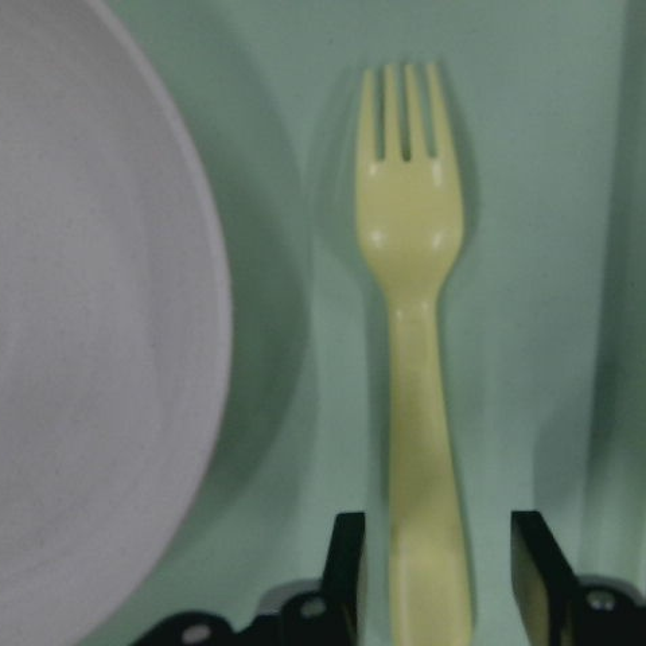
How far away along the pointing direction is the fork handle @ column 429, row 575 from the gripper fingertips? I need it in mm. 7 mm ahead.
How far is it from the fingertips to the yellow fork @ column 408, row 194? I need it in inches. Around 4 in, I'd say.
